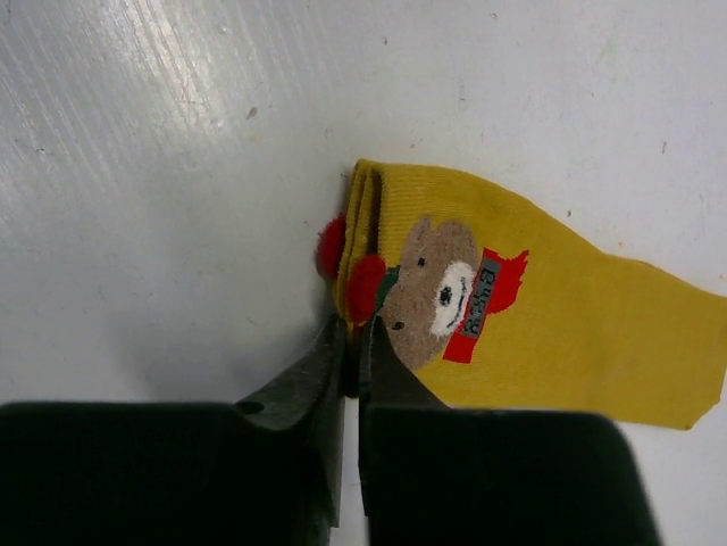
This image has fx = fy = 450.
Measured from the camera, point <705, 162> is 24.5 centimetres away.
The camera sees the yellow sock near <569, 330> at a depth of 19.2 centimetres.
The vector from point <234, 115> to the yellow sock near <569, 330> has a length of 15.7 centimetres.
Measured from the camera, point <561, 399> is 20.0 centimetres away.
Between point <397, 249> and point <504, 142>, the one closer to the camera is point <397, 249>.
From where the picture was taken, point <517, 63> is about 17.1 centimetres away.
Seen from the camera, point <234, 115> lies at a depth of 12.6 centimetres.
